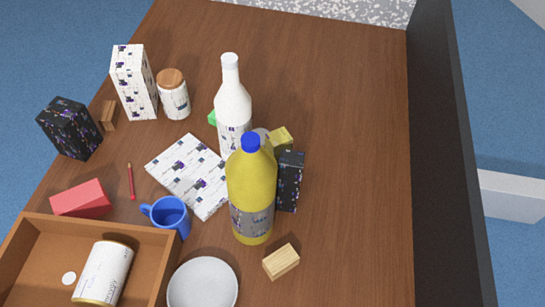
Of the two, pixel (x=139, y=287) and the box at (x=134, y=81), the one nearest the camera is pixel (x=139, y=287).
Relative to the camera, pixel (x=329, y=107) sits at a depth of 1.036 metres.
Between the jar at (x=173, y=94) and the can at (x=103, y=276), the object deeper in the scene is the jar.
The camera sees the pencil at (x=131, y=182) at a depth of 0.876 metres.
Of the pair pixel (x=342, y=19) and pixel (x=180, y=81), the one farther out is pixel (x=342, y=19).
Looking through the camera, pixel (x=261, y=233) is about 0.769 metres away.
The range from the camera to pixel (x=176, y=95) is 0.918 metres.
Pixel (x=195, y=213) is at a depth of 0.845 metres.
